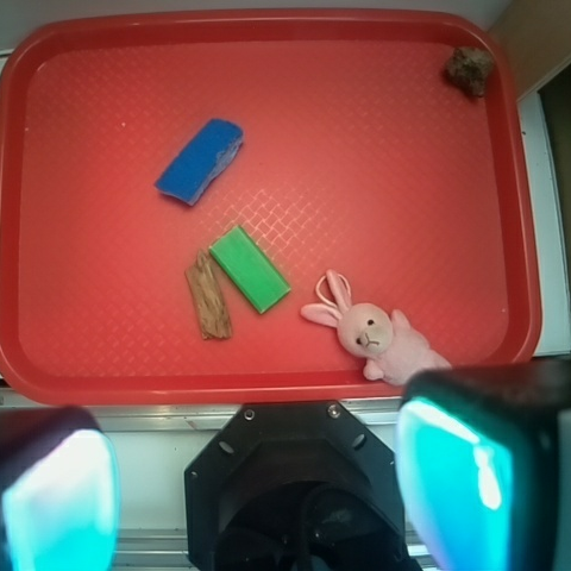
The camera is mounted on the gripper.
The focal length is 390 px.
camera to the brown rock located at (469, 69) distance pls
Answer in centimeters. 30 centimeters
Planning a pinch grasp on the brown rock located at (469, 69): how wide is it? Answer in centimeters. 3 centimeters
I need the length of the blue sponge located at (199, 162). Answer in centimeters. 7 centimeters
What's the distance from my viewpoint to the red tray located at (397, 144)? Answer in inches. 12 inches
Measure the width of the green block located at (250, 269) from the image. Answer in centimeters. 3 centimeters
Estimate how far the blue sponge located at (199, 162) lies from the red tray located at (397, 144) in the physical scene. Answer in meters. 0.15 meters
